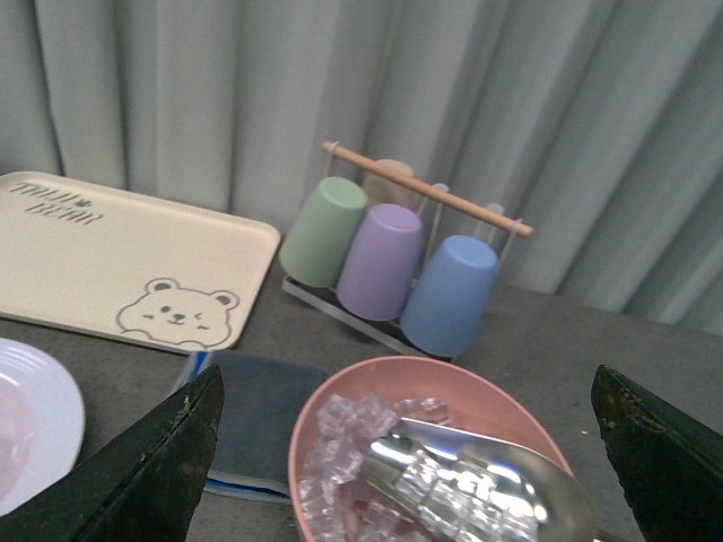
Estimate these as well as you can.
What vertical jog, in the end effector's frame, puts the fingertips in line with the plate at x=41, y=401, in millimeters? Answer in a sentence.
The up/down offset of the plate at x=41, y=401 from the tool axis, in gripper coordinates, is 190 mm down.
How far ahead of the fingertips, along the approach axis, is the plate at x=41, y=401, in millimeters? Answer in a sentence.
Along the gripper's pointing direction, the plate at x=41, y=401 lies ahead of the fingertips by 177 mm.
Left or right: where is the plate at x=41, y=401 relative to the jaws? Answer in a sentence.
The lateral correction needed for the plate at x=41, y=401 is to the left.
